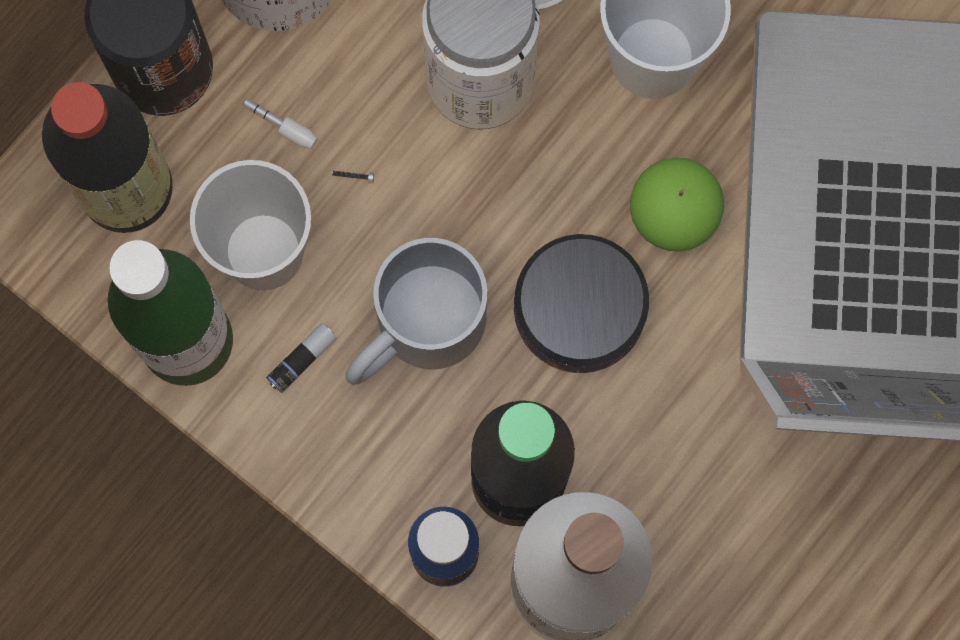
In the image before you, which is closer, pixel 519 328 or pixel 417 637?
pixel 519 328

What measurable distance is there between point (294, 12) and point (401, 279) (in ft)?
0.60

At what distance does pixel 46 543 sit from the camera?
223.5 cm

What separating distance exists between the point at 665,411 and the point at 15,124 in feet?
3.23

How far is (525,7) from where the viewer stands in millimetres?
1430

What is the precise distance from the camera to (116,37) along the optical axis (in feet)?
4.77

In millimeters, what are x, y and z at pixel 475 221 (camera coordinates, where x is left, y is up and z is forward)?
(3, 64, 1561)

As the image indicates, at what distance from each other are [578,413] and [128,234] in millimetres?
312

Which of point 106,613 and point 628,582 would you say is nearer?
point 628,582

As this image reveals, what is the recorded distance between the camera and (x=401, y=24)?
1.58m

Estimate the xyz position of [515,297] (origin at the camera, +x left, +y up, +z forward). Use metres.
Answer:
(-0.022, 0.014, 1.520)

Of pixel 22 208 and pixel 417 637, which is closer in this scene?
pixel 22 208

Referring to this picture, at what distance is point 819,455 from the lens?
153.4cm

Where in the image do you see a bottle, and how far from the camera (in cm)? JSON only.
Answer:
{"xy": [579, 567], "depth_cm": 122.0}

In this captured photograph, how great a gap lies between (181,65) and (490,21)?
200 millimetres

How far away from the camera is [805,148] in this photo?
1.56 m

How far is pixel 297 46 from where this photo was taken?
5.188 ft

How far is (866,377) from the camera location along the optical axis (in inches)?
58.33
